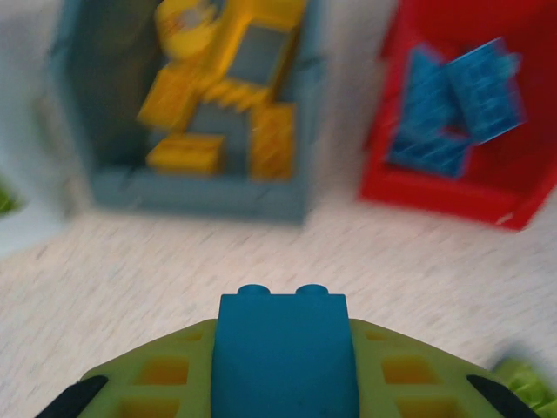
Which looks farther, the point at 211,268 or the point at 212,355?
the point at 211,268

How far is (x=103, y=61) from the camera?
0.731 feet

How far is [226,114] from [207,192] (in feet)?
0.335

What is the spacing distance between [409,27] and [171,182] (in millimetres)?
189

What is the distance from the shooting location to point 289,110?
274 millimetres

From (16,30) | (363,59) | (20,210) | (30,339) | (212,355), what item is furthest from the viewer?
(16,30)

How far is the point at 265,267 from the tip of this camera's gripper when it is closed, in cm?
17.8

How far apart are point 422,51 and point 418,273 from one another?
168 mm

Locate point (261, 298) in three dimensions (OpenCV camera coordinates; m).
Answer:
(-0.005, 0.021, 0.085)

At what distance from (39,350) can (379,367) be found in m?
0.295

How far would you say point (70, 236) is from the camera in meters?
0.283

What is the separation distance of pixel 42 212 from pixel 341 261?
0.748ft

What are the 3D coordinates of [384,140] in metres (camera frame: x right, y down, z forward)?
(0.067, -0.046, 0.217)

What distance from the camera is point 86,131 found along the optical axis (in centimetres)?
20.8

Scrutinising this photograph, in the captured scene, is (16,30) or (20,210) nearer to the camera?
(20,210)

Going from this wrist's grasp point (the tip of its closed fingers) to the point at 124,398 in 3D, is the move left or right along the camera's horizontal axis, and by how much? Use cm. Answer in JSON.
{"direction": "left", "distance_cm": 2.7}

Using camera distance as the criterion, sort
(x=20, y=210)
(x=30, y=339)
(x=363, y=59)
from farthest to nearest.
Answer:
(x=363, y=59)
(x=30, y=339)
(x=20, y=210)

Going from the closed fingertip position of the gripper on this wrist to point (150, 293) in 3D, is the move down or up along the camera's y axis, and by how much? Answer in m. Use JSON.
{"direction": "down", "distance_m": 0.029}

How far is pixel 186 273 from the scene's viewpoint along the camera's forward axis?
272 mm

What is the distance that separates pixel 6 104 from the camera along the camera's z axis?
25.6 centimetres

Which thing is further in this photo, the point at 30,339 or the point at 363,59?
the point at 363,59

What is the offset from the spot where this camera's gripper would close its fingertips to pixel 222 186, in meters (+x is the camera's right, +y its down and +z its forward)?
(-0.039, -0.051, 0.131)

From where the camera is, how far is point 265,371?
0.070 m

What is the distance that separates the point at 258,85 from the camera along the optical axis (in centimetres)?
30.3

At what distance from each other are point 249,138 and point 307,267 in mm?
120

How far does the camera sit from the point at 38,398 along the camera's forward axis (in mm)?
255

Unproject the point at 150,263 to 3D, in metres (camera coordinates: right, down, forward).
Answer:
(-0.105, 0.041, 0.275)
